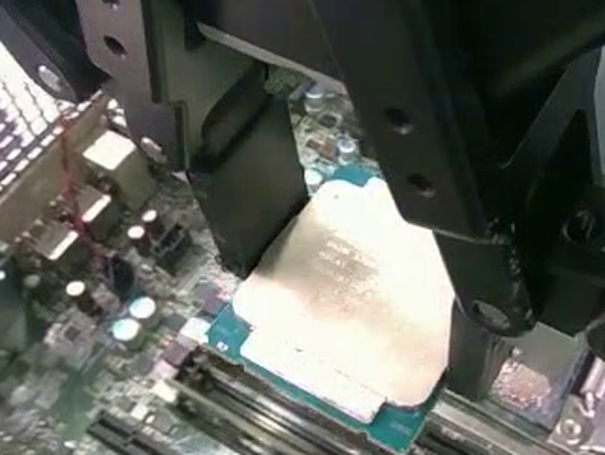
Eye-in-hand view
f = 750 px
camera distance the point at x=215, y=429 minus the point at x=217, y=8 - 15.5 centimetres
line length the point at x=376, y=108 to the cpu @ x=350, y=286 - 7.0 centimetres
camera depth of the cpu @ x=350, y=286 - 14.4 centimetres
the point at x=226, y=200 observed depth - 13.6 centimetres
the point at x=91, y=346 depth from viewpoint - 27.0 centimetres
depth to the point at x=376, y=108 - 7.8 centimetres
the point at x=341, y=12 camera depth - 6.9 centimetres
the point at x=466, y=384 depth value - 13.5 centimetres
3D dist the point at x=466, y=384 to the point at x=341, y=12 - 8.6 centimetres
